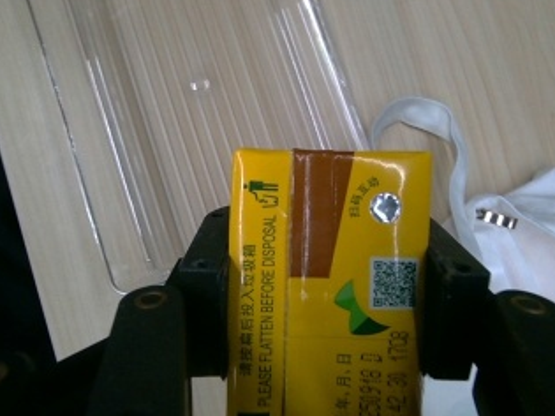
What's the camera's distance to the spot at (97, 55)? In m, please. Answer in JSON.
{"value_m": 0.283}

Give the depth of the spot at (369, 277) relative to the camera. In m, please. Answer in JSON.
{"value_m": 0.076}

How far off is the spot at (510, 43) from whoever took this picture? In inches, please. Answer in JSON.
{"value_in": 12.4}

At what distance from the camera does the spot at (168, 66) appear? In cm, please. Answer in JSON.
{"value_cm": 28.7}

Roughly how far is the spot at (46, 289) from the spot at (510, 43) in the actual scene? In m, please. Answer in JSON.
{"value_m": 0.406}

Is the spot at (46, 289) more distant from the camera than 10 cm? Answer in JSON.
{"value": true}

